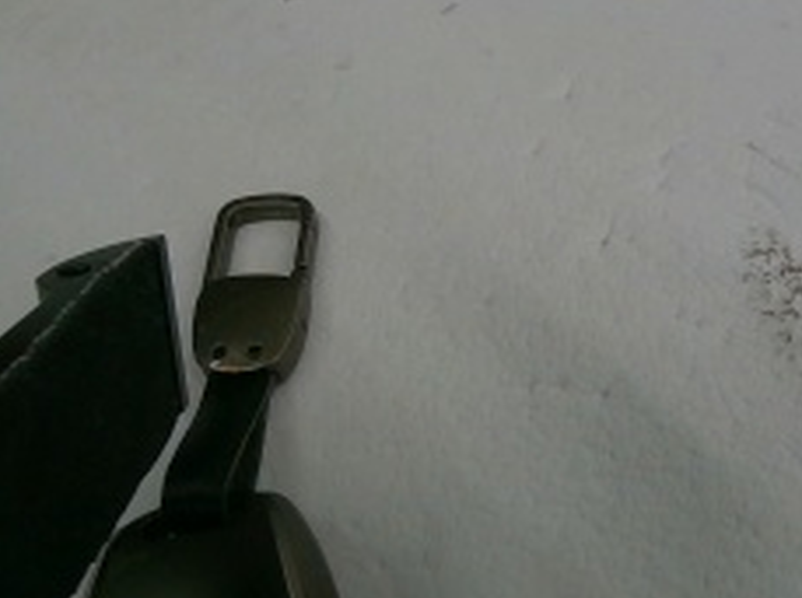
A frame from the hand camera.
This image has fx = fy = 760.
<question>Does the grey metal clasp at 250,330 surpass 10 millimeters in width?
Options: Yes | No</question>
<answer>Yes</answer>
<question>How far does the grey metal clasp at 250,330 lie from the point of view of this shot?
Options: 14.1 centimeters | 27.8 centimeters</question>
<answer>14.1 centimeters</answer>
